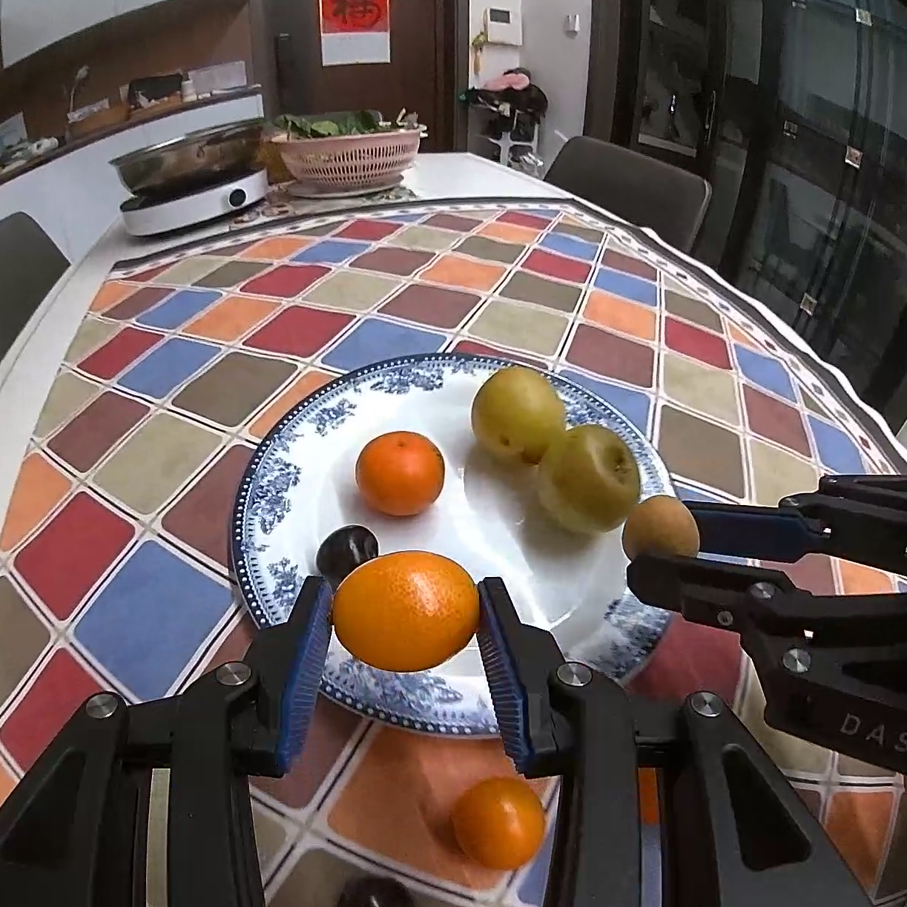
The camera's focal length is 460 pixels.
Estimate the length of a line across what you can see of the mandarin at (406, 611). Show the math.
Real size ~ 2.9 cm
Edge pixels: (406, 551), (406, 671)
Size in pixels = 671 - 551 = 120 px
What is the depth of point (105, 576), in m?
0.19
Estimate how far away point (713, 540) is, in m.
0.13
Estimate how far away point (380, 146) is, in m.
0.52
